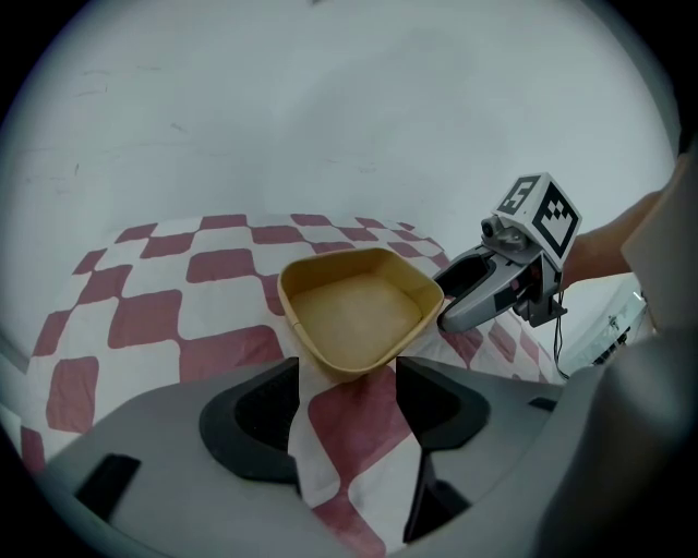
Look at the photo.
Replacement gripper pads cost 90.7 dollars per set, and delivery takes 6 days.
Could you tell me how far apart the surface at (381, 352) and the yellow container near (354, 310) really are? No need to be exact.
5 cm.
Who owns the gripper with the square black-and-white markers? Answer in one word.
Unknown
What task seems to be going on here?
Someone seems to be using hand-held grippers to handle an open container on a table.
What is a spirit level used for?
A spirit level is used to check whether a surface is perfectly horizontal or vertical.
Which lies at a shorter distance from the camera: the yellow container near (354, 310) or the surface at (444, 386)?
The surface at (444, 386).
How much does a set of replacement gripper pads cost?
A set of replacement gripper pads costs 90.7 dollars.
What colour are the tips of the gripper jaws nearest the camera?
The tips of the nearest gripper jaws are black.
Distance of the surface at (406, 351) from the lens? No need to be exact.
16 cm.
